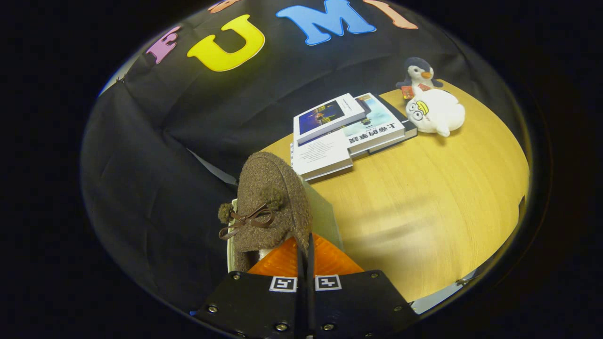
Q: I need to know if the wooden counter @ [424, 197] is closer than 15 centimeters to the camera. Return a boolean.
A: false
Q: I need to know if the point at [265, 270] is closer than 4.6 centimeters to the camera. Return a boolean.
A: false
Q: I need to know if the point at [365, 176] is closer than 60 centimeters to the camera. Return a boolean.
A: true
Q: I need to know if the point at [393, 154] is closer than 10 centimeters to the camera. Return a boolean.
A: false
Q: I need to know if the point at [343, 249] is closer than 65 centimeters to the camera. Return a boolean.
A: true
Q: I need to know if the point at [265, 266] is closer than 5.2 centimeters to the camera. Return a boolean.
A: false
